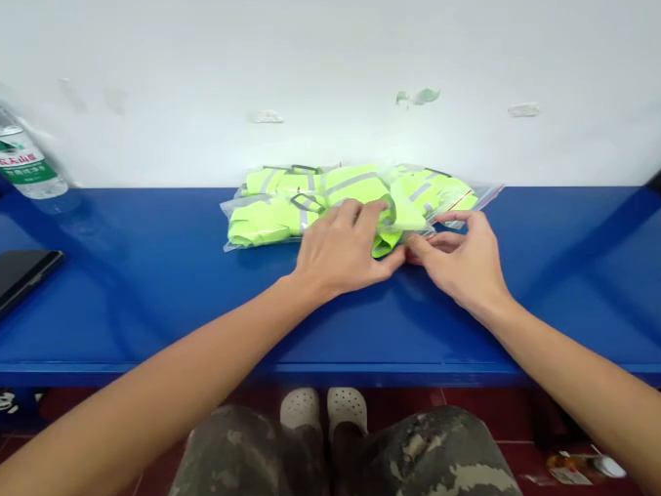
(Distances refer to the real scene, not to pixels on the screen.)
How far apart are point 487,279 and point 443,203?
18.1cm

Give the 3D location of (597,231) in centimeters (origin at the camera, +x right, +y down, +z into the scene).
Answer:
(50.9, -4.3, 60.7)

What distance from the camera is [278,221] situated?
0.373 meters

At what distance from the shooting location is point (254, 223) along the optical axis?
36.6cm

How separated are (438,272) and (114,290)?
2.195 feet

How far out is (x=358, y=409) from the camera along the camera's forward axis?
84.8cm

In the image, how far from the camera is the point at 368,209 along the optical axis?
0.979ft

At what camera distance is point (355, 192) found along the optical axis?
376 millimetres

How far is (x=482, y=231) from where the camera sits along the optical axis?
294mm

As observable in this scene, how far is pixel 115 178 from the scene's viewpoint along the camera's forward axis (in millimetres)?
522

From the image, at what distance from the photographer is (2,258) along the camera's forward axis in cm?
37.0

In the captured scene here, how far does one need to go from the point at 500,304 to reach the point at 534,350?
48mm

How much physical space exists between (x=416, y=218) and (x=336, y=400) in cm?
81.0

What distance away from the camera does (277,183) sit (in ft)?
1.537

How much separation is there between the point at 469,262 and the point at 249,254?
266 mm

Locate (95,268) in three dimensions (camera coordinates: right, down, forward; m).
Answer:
(-0.497, 0.056, 0.629)

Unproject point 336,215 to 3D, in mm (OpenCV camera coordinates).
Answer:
(5, -43, 308)
